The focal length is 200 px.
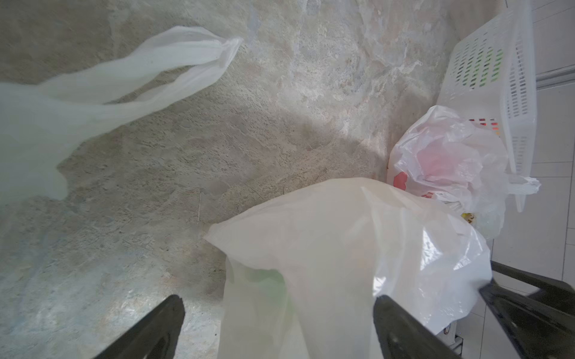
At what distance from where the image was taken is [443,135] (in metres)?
0.272

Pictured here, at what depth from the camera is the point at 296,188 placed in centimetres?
21.3

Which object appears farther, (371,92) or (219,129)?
(371,92)

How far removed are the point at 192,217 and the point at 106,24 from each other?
0.126m

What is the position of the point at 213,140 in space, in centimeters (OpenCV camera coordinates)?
(-5.4, -3.5, 16.2)

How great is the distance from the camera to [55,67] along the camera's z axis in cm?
11.1

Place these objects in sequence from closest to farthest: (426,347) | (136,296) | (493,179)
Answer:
(426,347) → (136,296) → (493,179)

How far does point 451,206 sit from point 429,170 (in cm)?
5.4

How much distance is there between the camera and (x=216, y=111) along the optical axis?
162mm

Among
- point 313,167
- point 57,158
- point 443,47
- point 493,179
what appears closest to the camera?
point 57,158

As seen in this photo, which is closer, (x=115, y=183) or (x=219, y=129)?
(x=115, y=183)

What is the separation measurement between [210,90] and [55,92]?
87 millimetres

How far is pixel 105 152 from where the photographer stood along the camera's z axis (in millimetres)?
125

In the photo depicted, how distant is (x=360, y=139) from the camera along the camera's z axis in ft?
0.891

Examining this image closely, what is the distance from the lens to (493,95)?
30.0 cm

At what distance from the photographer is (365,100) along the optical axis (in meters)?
0.272

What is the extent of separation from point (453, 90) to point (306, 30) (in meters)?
0.330

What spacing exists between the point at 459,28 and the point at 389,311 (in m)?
0.648

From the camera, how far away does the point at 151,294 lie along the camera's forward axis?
142mm

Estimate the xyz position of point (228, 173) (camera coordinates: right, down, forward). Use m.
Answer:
(-0.045, -0.010, 0.170)

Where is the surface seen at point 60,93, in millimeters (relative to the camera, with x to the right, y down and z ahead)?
(-124, -50, 113)

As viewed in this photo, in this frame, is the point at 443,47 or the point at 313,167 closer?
the point at 313,167

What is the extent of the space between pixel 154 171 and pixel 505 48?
50.8cm
